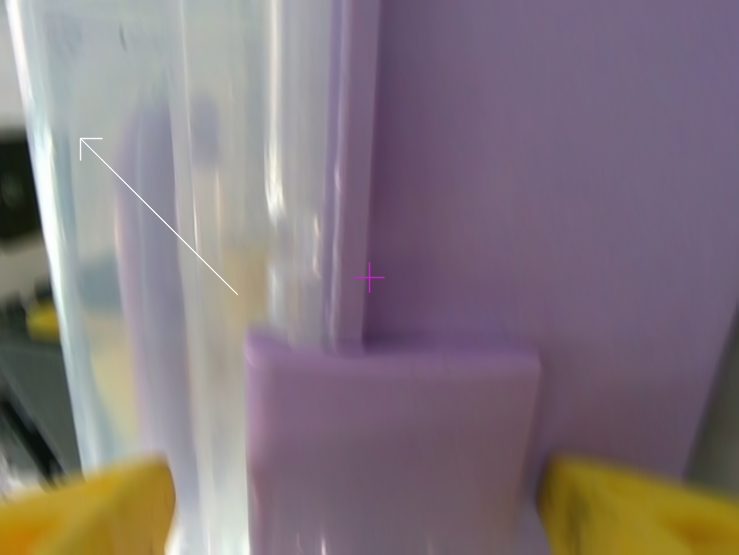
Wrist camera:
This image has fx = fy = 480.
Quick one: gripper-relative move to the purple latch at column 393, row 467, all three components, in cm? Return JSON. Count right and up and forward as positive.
{"right_cm": 0.5, "up_cm": 1.4, "forward_cm": -1.0}

